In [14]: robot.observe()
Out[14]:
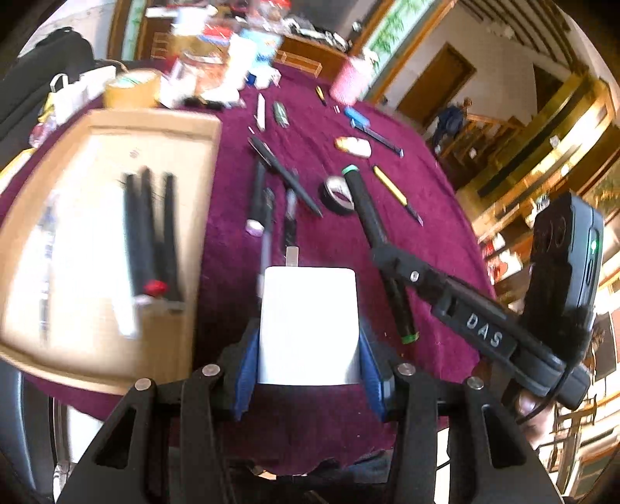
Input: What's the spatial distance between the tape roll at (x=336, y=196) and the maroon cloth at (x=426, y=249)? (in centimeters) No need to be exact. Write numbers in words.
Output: seventeen centimetres
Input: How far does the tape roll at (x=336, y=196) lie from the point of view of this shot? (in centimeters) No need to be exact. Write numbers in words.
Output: thirty-two centimetres
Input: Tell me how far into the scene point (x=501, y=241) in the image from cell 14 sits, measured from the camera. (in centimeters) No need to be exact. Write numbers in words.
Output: one hundred ninety-seven centimetres
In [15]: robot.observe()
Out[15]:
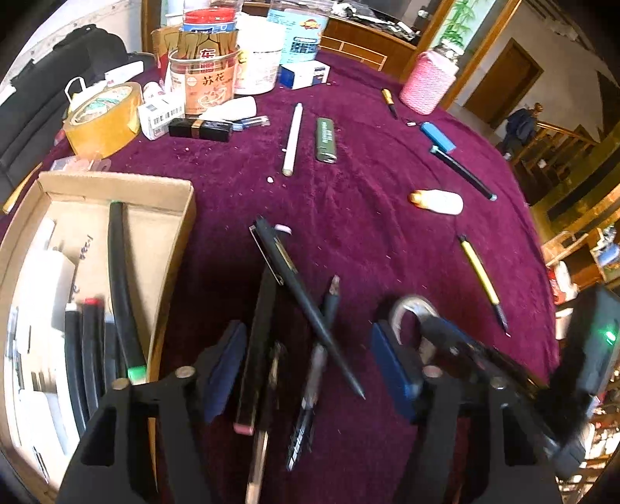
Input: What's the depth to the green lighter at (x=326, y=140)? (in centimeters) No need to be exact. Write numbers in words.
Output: twenty-four centimetres
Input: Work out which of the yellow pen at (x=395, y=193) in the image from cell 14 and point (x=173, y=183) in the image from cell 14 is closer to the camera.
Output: point (x=173, y=183) in the image from cell 14
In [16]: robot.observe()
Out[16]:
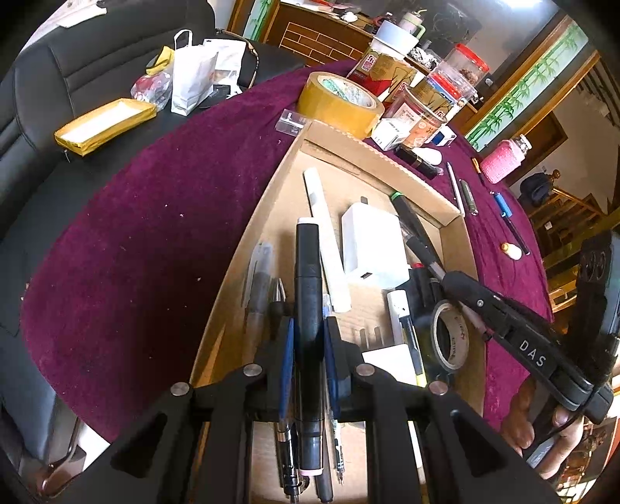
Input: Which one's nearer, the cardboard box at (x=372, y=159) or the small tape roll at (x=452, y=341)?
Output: the small tape roll
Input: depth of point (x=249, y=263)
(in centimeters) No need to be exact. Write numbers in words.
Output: fifteen centimetres
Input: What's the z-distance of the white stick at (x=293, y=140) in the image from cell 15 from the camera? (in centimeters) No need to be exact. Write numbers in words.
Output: twenty-four centimetres
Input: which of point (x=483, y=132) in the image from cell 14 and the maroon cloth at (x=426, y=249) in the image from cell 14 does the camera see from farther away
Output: point (x=483, y=132) in the image from cell 14
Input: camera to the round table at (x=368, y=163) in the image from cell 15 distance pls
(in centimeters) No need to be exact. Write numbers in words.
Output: twenty-six centimetres
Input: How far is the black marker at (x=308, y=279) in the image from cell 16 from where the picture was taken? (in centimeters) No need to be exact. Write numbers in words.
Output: twelve centimetres
